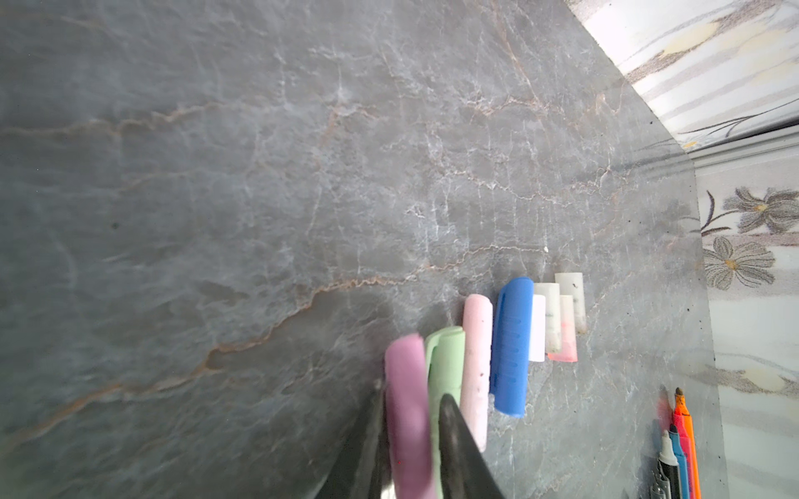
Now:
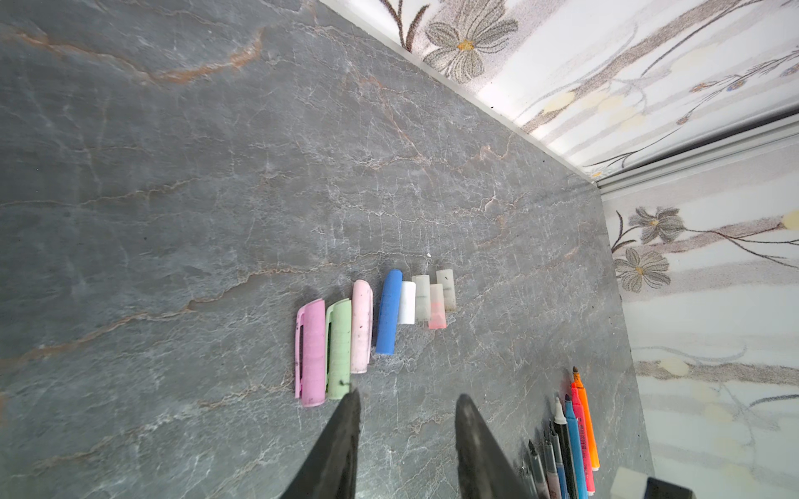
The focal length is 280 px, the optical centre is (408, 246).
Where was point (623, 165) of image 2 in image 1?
[729, 133]
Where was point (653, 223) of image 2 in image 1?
[758, 207]
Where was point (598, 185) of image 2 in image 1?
[691, 157]
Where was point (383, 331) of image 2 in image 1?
[510, 377]
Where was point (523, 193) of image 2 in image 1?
[634, 164]
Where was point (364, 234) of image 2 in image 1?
[474, 218]
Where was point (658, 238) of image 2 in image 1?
[764, 227]
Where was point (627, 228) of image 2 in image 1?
[720, 213]
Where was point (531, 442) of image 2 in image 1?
[640, 490]
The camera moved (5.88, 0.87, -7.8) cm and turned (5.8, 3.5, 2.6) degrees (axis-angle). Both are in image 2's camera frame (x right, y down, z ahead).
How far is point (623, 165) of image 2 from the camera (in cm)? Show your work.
In image 1: (729, 133)
Lens distortion: small
Corrected for the turn = (729, 133) rotated by (-5.8, -3.5, -2.6) degrees = (678, 158)
Shift in x = 678 - 623 = 55 px
Pixels from centre = 678 - 408 = 270 px
Depth = (focal length * move right - pixels from centre * move ahead) / shift = (280 * 5.88 - 270 * (-7.8)) / 55 = (1646.4 - (-2106)) / 55 = 3752.4 / 55 = 68.2 cm
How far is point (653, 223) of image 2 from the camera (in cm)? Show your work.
In image 1: (758, 207)
Lens distortion: small
Corrected for the turn = (758, 207) rotated by (-5.8, -3.5, -2.6) degrees = (713, 223)
Shift in x = 713 - 653 = 60 px
Pixels from centre = 713 - 408 = 305 px
Depth = (focal length * move right - pixels from centre * move ahead) / shift = (280 * 5.88 - 305 * (-7.8)) / 60 = (1646.4 - (-2379)) / 60 = 4025.4 / 60 = 67.1 cm
